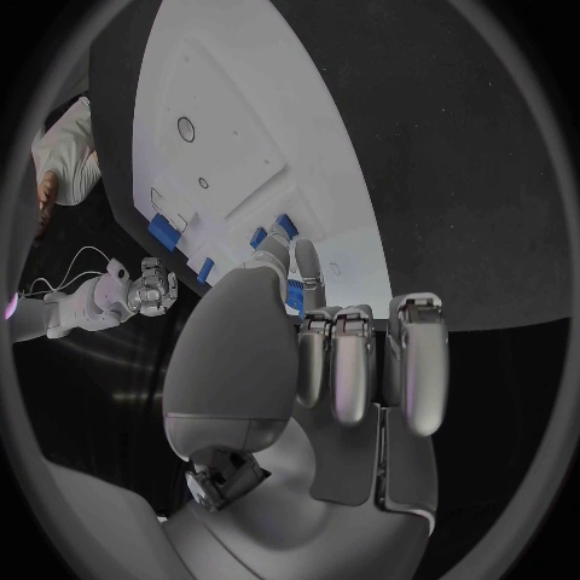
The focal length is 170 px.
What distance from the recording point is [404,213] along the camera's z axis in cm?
11.3

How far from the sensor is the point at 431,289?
0.16 metres

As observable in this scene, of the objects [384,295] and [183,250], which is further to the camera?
[183,250]

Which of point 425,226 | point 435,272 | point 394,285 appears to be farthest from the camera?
point 394,285

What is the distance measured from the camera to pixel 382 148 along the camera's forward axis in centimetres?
8.5

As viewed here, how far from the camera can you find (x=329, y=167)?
10.7cm

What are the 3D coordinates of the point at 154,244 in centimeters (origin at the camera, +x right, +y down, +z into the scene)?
(-41.4, -11.6, 37.6)

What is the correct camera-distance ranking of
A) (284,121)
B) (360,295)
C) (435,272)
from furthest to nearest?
(360,295), (435,272), (284,121)

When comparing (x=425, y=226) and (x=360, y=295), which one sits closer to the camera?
(x=425, y=226)

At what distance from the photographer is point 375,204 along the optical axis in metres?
0.12

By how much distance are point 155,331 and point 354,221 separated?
3.990 feet

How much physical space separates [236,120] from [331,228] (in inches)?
4.44

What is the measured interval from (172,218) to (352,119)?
9.83 inches

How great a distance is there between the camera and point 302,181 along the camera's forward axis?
0.12 m

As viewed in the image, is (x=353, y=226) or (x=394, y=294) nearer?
(x=353, y=226)

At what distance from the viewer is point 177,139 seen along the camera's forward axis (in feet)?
0.35

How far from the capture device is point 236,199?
15.0cm

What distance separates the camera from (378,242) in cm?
14.3

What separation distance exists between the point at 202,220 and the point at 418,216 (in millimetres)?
262

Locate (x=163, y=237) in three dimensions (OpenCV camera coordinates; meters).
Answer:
(-0.232, -0.080, 0.234)

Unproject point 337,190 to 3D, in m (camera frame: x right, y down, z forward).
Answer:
(0.037, -0.067, 0.119)

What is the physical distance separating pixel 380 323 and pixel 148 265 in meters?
0.50

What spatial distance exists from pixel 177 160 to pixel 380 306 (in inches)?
11.77
